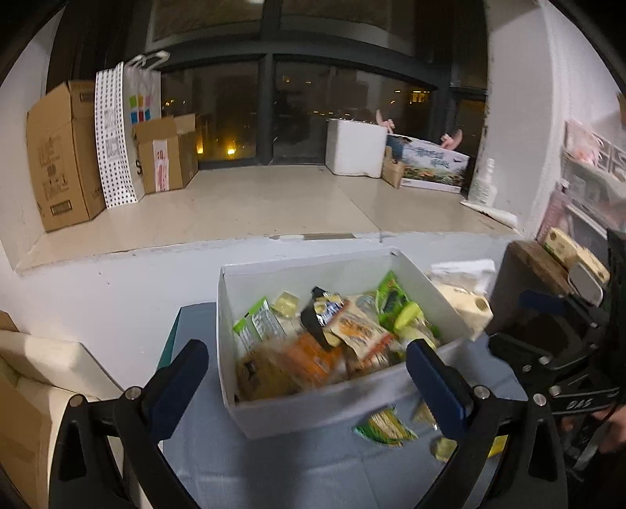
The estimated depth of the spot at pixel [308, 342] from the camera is 28.9 centimetres.
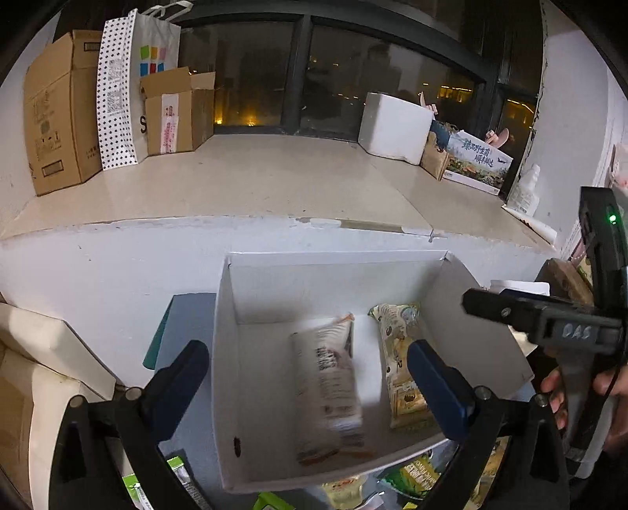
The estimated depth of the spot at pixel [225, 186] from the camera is 33.3 centimetres.
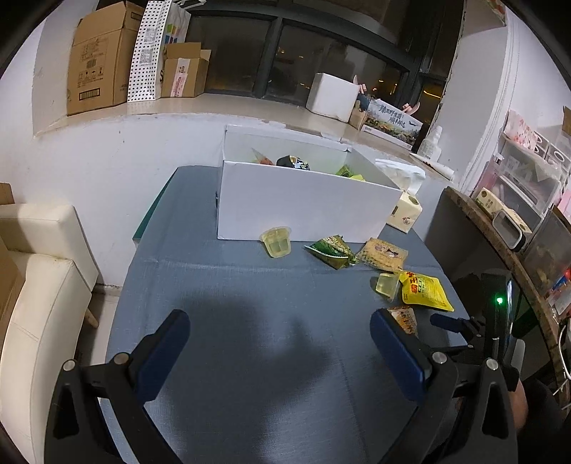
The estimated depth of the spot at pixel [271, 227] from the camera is 31.5 centimetres.
